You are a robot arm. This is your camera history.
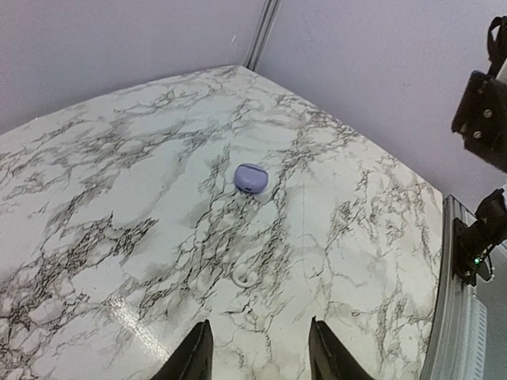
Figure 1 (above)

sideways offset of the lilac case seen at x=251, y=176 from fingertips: 11 millimeters left
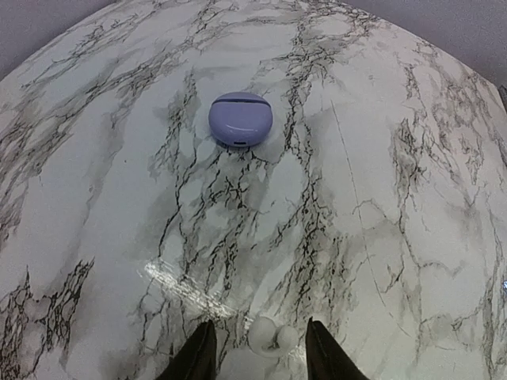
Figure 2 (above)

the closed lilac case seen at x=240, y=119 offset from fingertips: 14 millimeters left, then 59 millimeters up, then 131 millimeters forward
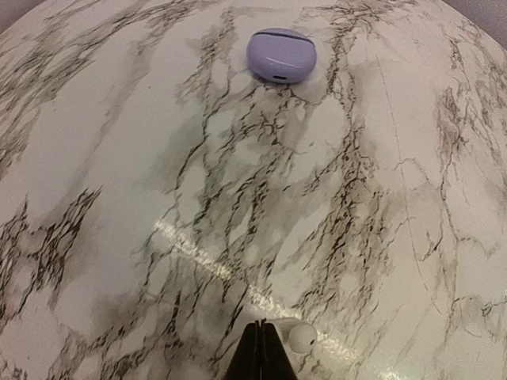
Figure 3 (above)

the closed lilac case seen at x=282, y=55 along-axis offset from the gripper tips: 119 millimeters
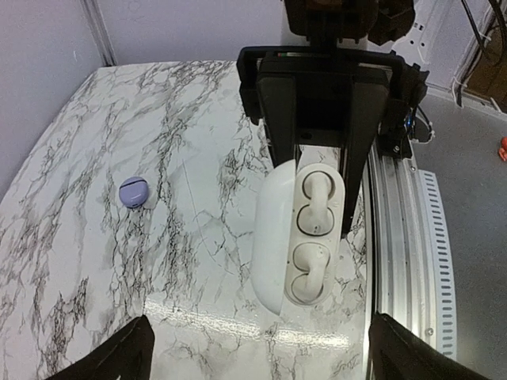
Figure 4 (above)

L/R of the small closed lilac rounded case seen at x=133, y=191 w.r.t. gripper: left
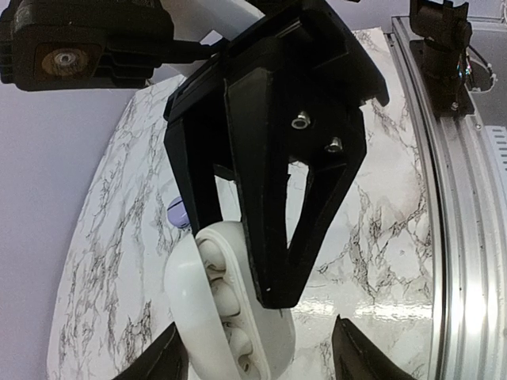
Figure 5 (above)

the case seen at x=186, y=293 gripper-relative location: 23 millimeters left, then 28 millimeters up, then 6 millimeters back
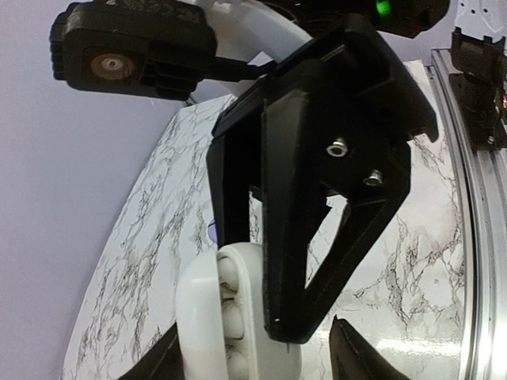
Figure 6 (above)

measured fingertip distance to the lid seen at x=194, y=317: 33 millimeters
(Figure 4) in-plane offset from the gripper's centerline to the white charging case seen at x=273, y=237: 5 millimeters right, then 31 millimeters up
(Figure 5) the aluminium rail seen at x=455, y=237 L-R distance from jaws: 225 millimeters right
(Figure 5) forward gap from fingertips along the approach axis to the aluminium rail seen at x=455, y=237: 143 millimeters
